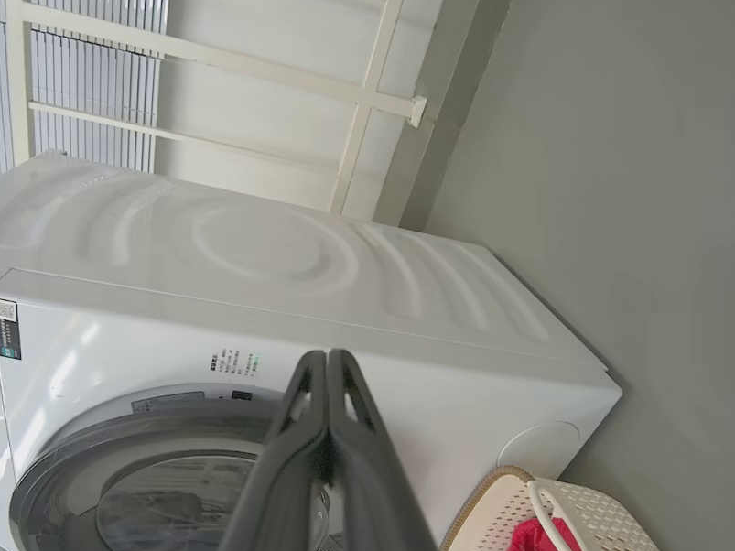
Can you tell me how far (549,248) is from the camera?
79.4 centimetres

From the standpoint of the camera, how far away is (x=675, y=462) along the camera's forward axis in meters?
0.520

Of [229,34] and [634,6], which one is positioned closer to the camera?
[634,6]

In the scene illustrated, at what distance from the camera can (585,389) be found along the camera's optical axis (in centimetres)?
55.9

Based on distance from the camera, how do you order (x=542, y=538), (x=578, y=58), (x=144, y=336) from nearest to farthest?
(x=144, y=336), (x=542, y=538), (x=578, y=58)

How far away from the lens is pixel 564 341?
625mm

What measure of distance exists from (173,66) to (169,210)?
2.379 ft

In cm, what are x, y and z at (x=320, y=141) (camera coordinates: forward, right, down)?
(131.1, -13.9, -39.1)

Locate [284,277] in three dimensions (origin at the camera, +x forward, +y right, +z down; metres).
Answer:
(0.566, -0.107, 0.003)

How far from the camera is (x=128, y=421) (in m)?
0.418

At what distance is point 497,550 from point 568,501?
0.213 metres

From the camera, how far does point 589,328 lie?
674 millimetres

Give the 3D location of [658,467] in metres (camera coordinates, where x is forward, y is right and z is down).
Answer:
(0.537, 0.329, 0.219)

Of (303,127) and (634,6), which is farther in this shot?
(303,127)

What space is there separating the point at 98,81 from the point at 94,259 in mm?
942

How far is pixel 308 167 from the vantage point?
1.304m

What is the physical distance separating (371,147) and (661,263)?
0.925 metres

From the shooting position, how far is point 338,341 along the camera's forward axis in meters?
0.473

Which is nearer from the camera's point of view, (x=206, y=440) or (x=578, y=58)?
(x=206, y=440)

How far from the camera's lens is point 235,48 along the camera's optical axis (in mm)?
1185

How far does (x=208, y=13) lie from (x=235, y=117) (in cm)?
26.5

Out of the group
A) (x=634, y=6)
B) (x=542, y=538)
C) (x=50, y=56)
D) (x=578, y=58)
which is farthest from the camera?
(x=50, y=56)

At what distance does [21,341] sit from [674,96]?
0.801 metres
